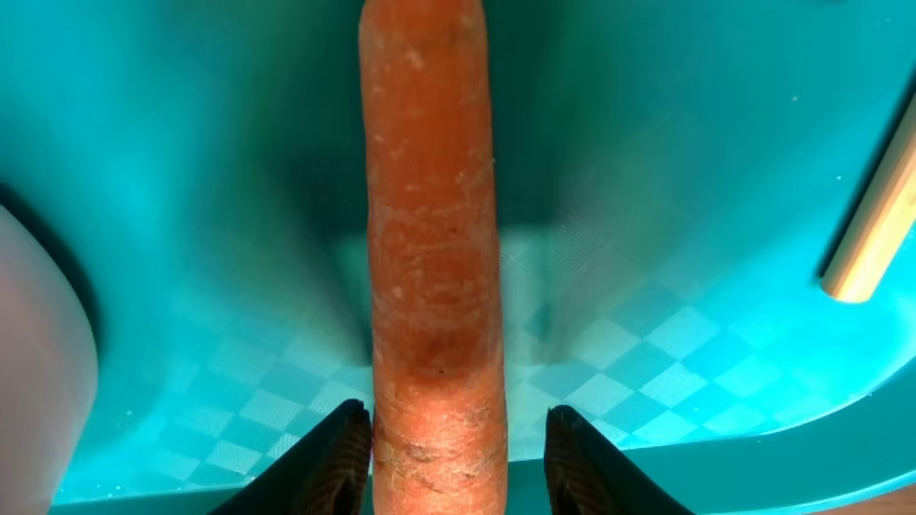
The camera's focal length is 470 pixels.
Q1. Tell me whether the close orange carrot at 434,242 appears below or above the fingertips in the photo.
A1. Above

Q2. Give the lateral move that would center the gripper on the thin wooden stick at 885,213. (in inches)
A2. right by 3

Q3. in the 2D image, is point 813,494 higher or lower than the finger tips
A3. Lower

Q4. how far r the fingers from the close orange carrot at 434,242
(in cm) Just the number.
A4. 4

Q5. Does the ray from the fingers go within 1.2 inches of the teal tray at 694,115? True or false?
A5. False

